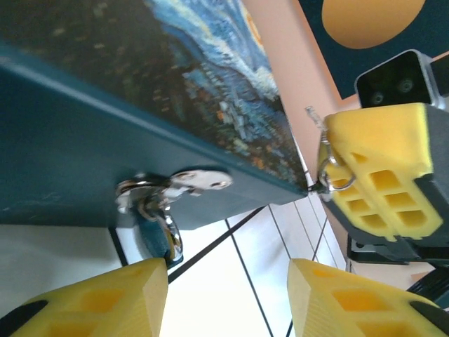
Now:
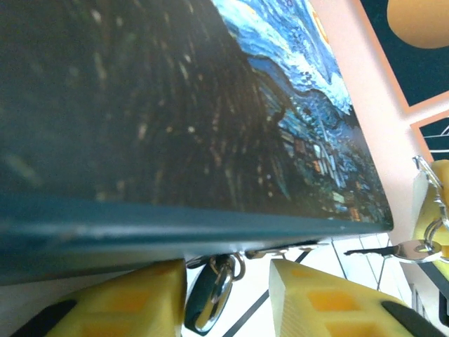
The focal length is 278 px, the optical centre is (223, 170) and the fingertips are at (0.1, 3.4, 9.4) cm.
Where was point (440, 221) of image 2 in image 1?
[328, 158]
